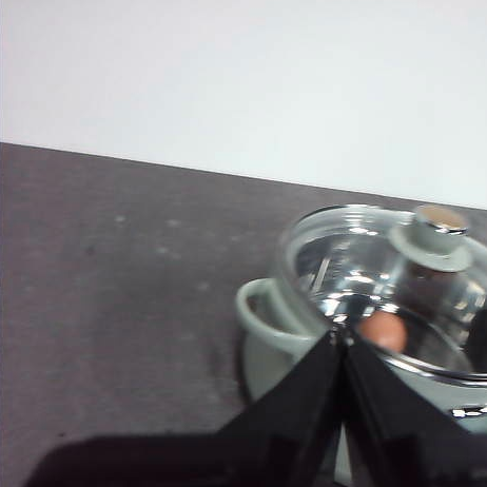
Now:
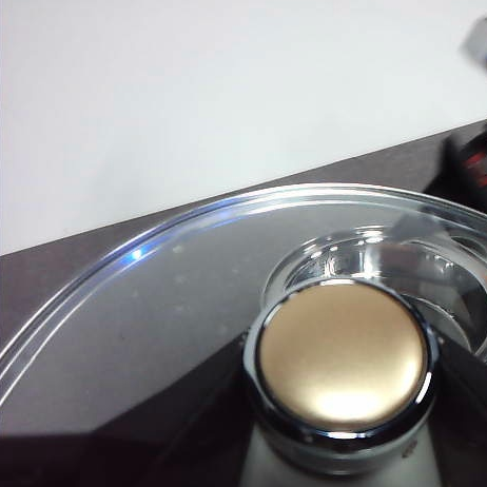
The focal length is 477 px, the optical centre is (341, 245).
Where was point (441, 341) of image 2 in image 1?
on the gripper
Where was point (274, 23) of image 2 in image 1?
[362, 34]
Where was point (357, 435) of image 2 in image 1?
moved
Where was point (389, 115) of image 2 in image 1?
[427, 169]
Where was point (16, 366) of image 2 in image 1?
out of view
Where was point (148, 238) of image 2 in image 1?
moved
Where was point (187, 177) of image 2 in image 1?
[217, 144]
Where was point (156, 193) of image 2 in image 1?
[180, 147]
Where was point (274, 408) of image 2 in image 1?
moved
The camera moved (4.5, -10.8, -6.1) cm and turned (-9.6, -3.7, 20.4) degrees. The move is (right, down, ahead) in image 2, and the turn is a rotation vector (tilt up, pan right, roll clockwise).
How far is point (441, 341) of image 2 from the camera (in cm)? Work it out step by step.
In image 1: it moves with the camera, so can't triangulate
Depth ≈ 11.8 cm
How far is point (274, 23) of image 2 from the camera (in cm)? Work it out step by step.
In image 1: (362, 34)
Lens distortion: small
With the camera's turn undone = (362, 34) rotated by (9.6, 3.7, -20.4) degrees = (299, -68)
Parallax in y = -68 − 23 = -91 px
Pixels from centre = -68 − 245 = -313 px
Depth = (focal length × move down − pixels from centre × move ahead) / parallax = (477 × (-10.8) − (-313) × (-6.1)) / (-91) = (-5151.6 − 1909.3) / (-91) = -7060.9 / (-91) = 77.6 cm
